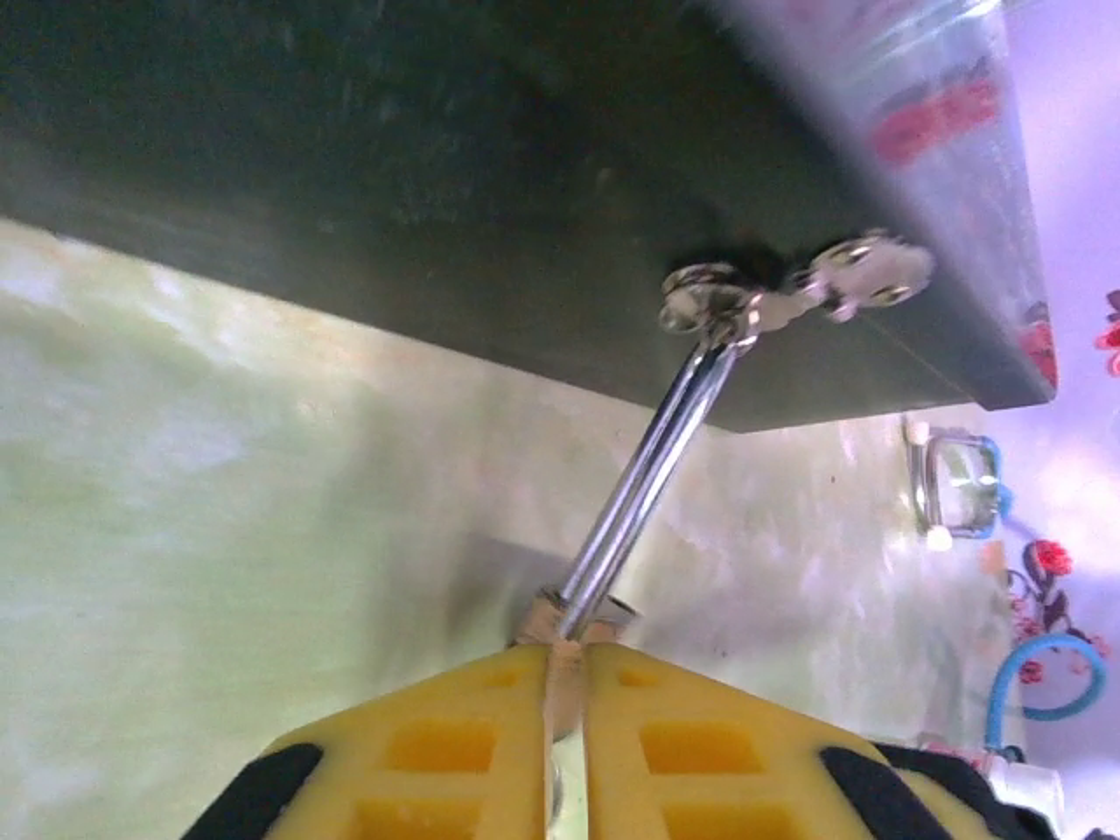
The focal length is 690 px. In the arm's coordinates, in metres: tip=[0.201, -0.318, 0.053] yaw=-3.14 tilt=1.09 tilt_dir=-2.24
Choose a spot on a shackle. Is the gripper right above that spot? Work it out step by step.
Shackle: at (648, 473)
Spot straight below the gripper: (396, 624)
Gap right in the picture ≈ 0.006 m
Gap up in the picture ≈ 0.022 m
Picture right, in the arm's axes = (cos(yaw), sin(yaw)) = (cos(-3.14), sin(-3.14)) = (-1.000, -0.002)
Picture up, in the arm's axes = (-sin(yaw), cos(yaw)) = (0.002, -1.000)
Move = gap right × picture right + gap up × picture up = 0.006 × (-1.000, -0.002) + 0.022 × (0.002, -1.000) = (-0.006, -0.022) m
New position = tip + move = (0.201, -0.318) + (-0.006, -0.022) = (0.195, -0.340) m
Length of the move = √((-0.006)² + (-0.022)²) = 0.023 m
Lined up (within 0.02 m)? 0.023 ≥ 0.02, so no
